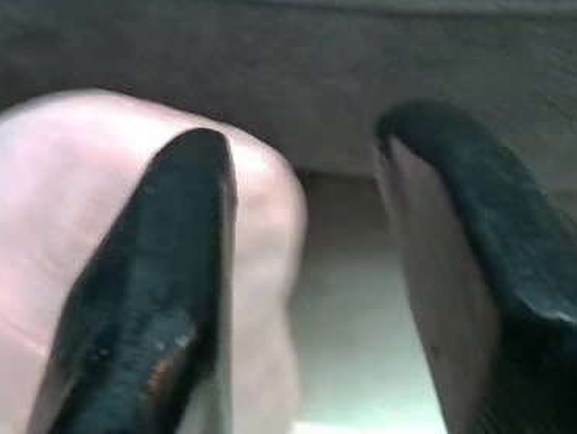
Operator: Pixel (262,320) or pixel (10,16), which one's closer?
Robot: Of pixel (10,16) and pixel (262,320), the one in front from the camera's view is pixel (10,16).
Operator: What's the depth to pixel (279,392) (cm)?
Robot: From the viewpoint of this photo, pixel (279,392) is 33.4 cm away.
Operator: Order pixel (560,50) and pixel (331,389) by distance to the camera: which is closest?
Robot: Of pixel (560,50) and pixel (331,389), the one in front from the camera's view is pixel (560,50).
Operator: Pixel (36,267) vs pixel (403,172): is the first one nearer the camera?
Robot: no
